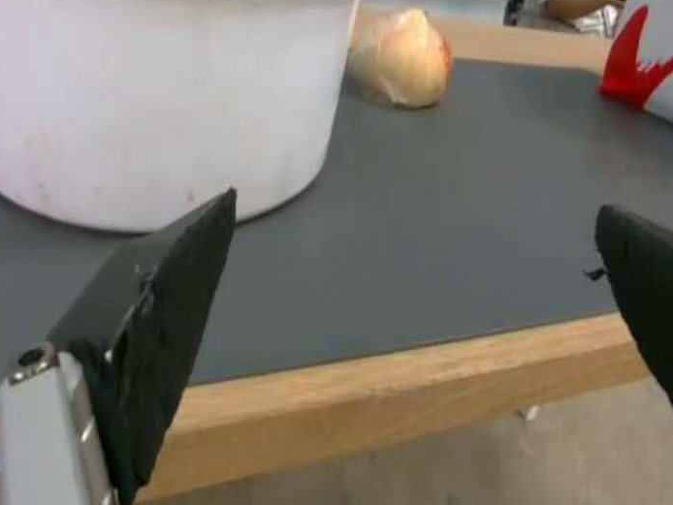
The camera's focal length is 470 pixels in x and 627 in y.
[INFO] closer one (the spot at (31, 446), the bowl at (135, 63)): the spot at (31, 446)
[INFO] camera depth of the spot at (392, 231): 272 mm
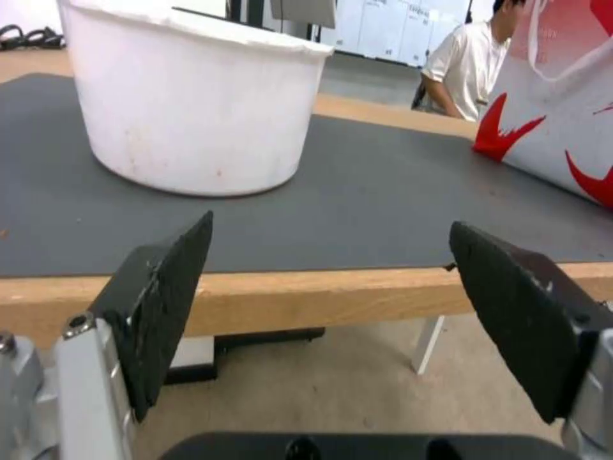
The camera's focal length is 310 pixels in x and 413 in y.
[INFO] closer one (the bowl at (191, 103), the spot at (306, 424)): the bowl at (191, 103)
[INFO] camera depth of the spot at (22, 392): 69 mm
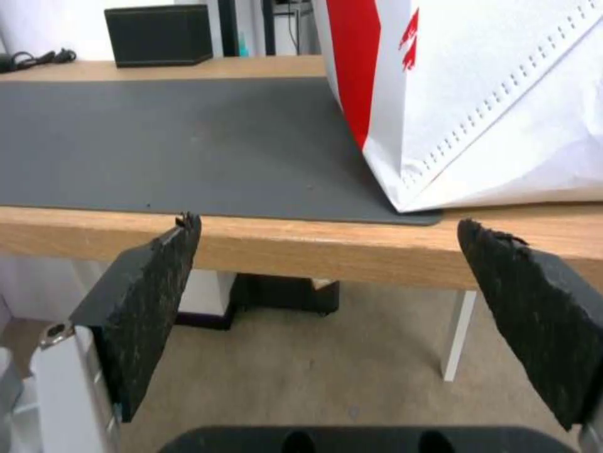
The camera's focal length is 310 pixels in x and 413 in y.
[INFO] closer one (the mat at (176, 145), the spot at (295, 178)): the spot at (295, 178)
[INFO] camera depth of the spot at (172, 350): 1153 mm
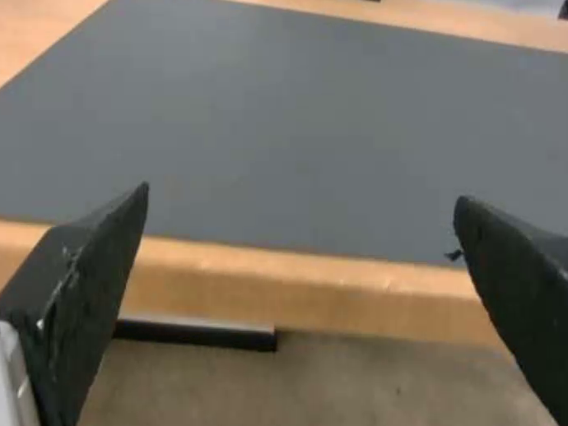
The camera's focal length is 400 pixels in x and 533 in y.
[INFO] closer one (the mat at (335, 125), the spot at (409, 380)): the mat at (335, 125)
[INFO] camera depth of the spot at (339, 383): 1114 mm
